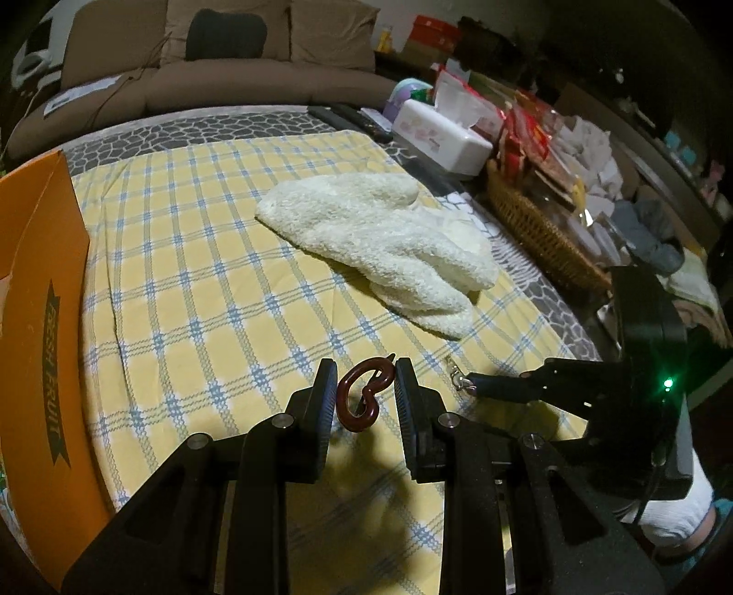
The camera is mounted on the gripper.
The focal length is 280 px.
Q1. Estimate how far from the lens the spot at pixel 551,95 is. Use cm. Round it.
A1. 183cm from the camera.

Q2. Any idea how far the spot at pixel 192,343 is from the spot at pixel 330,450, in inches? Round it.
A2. Looks like 4in.

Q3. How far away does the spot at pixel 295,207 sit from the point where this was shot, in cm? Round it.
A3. It's about 23cm away.

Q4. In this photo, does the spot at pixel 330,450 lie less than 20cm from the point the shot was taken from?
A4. yes

